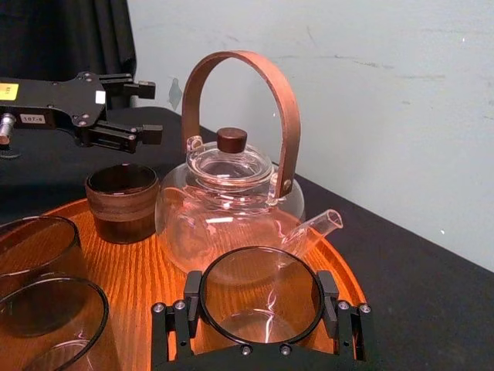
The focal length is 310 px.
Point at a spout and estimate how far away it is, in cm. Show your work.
Location: (302, 239)
Edges: (304, 222), (318, 241)
Size in pixels = √((318 − 304)² + (241 − 222)²) = 24 px
Physical size ≈ 1.9 cm
Depth = focal length × physical size / size in pixels = 310 × 1.9 / 24 = 24.5 cm
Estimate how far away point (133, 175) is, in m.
0.347
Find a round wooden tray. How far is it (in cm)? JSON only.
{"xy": [134, 273], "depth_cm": 27.8}
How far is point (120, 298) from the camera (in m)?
0.252
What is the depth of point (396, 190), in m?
0.387
